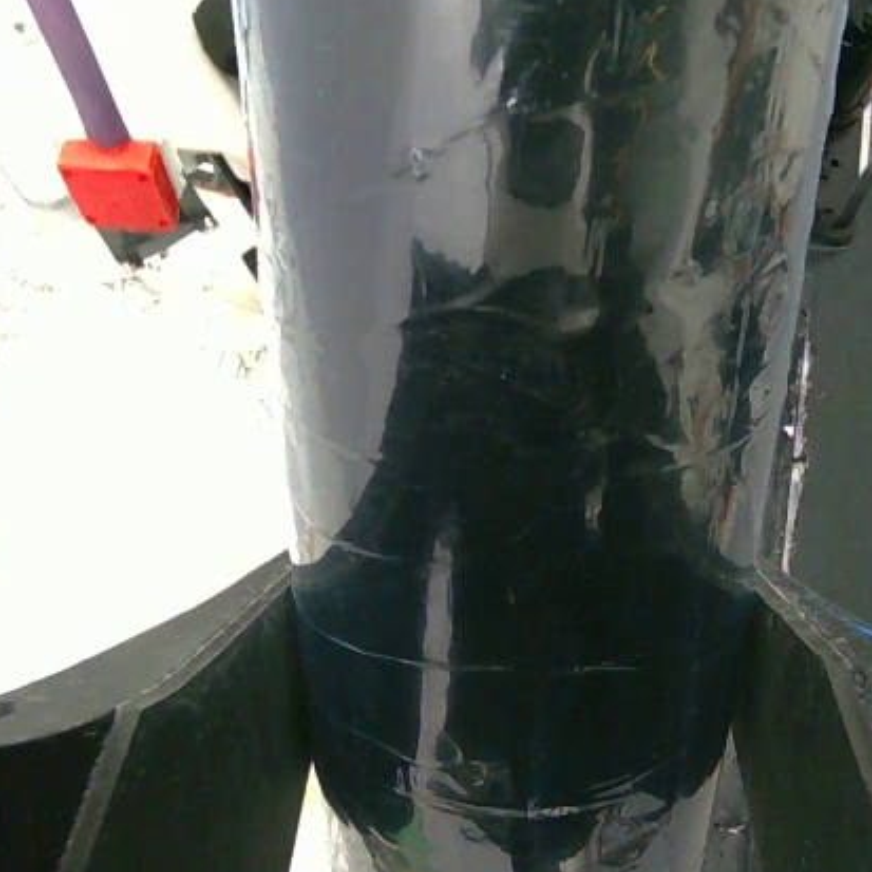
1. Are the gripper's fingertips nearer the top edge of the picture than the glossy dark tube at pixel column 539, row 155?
No.
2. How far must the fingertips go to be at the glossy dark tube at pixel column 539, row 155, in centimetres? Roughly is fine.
9 cm.
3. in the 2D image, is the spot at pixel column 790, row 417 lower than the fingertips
No.
